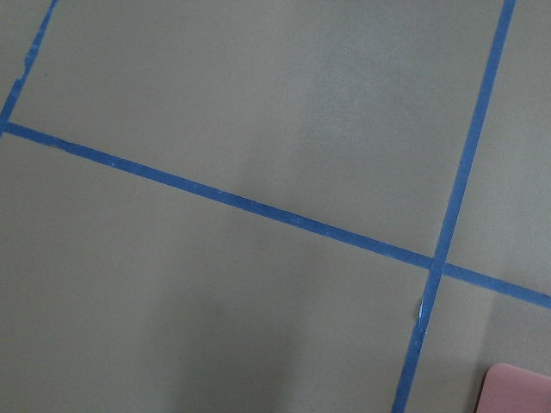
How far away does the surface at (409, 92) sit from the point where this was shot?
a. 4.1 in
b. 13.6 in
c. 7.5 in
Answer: b
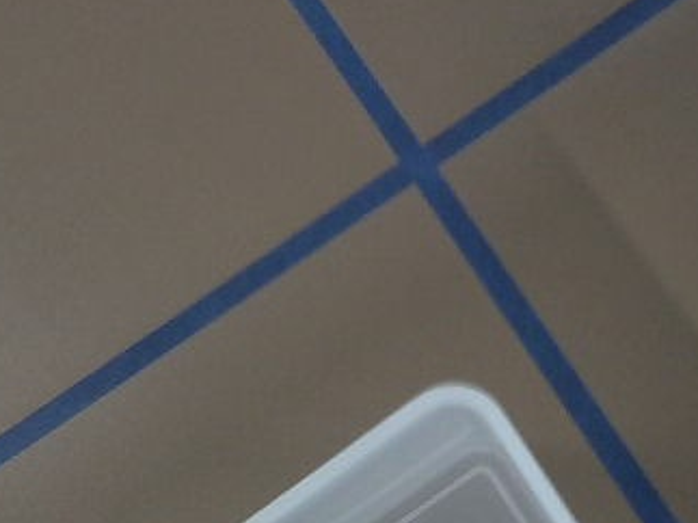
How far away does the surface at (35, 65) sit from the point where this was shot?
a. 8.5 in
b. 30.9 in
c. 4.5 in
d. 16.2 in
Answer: d
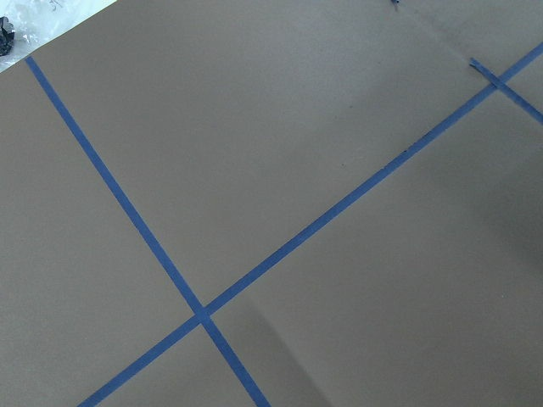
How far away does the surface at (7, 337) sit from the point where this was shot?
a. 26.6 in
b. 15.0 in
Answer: b
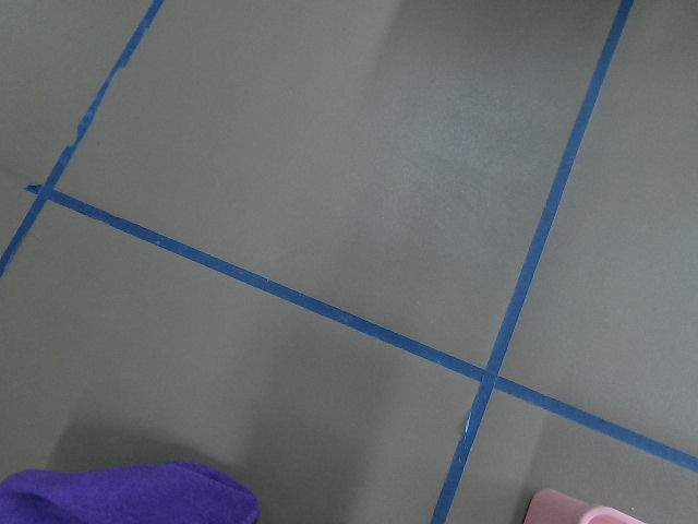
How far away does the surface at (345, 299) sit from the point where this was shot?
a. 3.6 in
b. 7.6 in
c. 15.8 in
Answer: c
